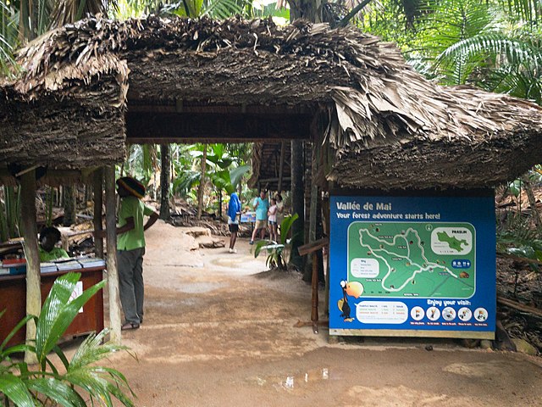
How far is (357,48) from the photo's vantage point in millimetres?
5188

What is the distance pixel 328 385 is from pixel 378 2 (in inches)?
316

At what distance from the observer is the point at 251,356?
4844 mm

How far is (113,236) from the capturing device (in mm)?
5223

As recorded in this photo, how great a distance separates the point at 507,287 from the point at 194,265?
6192 millimetres

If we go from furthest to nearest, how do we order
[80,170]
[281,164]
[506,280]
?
[281,164] → [506,280] → [80,170]

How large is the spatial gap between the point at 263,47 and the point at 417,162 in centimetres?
199

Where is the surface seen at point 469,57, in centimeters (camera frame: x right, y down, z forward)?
(297, -219, 716)

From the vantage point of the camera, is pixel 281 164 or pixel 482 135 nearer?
pixel 482 135

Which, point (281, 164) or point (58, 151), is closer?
point (58, 151)

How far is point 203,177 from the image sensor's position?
17062mm

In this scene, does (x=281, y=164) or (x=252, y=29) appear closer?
(x=252, y=29)

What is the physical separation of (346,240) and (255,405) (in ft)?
6.84

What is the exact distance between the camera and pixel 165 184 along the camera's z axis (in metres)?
14.4

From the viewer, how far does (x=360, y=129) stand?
185 inches

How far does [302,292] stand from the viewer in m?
7.83

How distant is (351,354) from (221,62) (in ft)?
10.7

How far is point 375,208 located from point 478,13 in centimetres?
443

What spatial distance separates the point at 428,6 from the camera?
8.31m

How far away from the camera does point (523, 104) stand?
5152 millimetres

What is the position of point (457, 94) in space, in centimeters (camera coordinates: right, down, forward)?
(214, -125, 548)

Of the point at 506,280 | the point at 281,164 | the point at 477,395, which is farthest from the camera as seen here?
the point at 281,164

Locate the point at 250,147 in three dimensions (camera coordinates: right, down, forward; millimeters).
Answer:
(-823, -2235, 18984)
